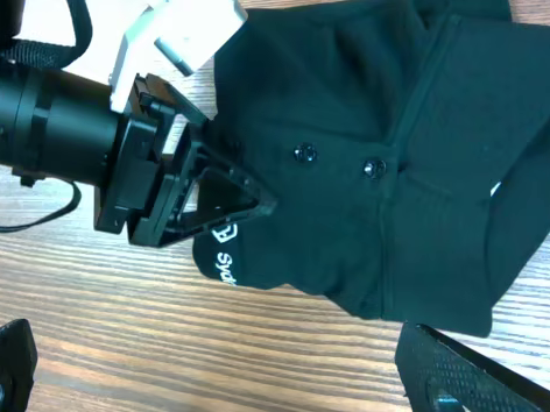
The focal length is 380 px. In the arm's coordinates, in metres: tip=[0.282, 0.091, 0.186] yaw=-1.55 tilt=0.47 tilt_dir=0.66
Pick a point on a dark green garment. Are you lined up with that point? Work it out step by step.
Dark green garment: at (403, 82)
Where the gripper would land: (302, 235)
Gap right in the image ≈ 0.065 m
Gap up in the image ≈ 0.107 m
Image right, in the arm's axes = (cos(yaw), sin(yaw)) = (cos(-1.55), sin(-1.55)) = (0.021, -1.000)
Image up, in the arm's axes = (-sin(yaw), cos(yaw)) = (1.000, 0.021)
Move = gap right × image right + gap up × image up = 0.065 × (0.021, -1.000) + 0.107 × (1.000, 0.021) = (0.108, -0.063) m
Goal = tip + move = (0.282, 0.091) + (0.108, -0.063) = (0.390, 0.028) m
Length of the move = √(0.108² + (-0.063)²) = 0.125 m
Lined up (within 0.02 m)? 0.125 ≥ 0.02, so no
